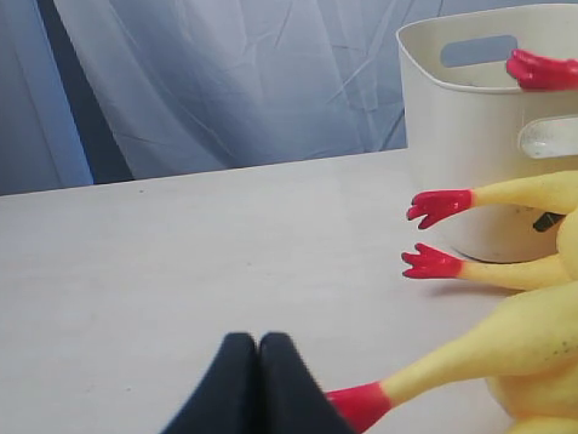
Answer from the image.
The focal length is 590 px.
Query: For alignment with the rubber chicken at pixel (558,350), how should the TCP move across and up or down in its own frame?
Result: 13.9 cm right / 8.4 cm down.
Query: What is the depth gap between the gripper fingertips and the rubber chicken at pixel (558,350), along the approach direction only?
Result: 13.7 cm.
